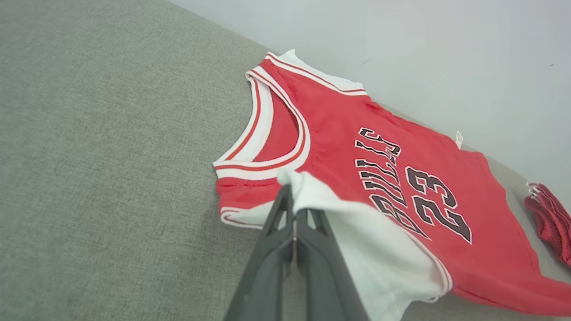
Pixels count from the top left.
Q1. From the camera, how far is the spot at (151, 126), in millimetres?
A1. 222

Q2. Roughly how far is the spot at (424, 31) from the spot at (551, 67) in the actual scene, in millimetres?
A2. 322

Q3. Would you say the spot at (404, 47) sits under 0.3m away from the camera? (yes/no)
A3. No.

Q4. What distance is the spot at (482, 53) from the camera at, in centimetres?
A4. 60.0

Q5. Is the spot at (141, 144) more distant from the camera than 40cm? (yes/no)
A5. No.

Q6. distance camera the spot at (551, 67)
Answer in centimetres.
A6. 61.2

